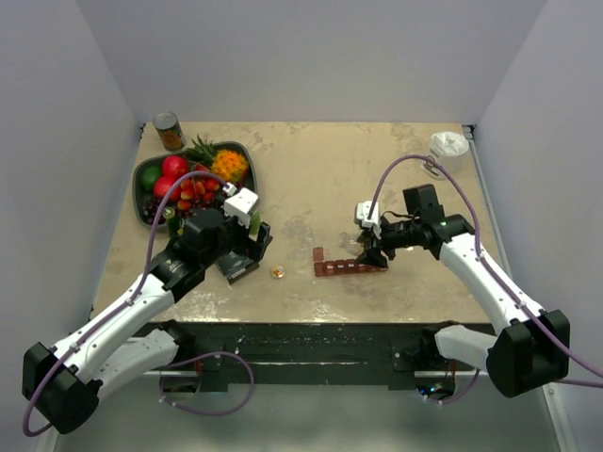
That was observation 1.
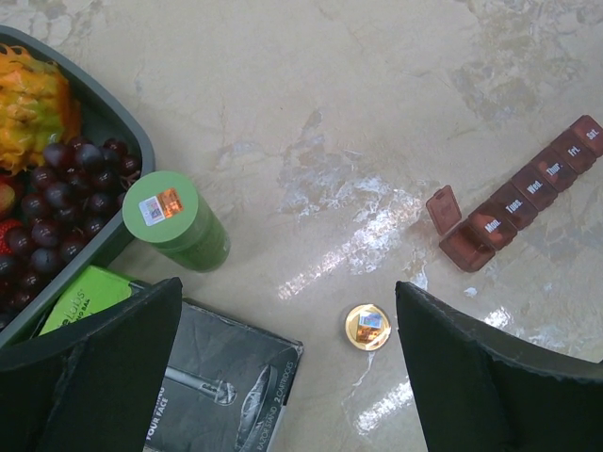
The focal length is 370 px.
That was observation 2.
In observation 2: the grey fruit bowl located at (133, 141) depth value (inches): 12.6
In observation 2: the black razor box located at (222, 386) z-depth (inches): 9.9
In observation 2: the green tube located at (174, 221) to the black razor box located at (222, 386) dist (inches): 4.7
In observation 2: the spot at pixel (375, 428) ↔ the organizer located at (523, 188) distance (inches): 9.6
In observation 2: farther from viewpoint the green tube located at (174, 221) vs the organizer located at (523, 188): organizer
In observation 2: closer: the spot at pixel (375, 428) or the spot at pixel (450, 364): spot at pixel (450, 364)
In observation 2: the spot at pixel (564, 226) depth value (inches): 13.5
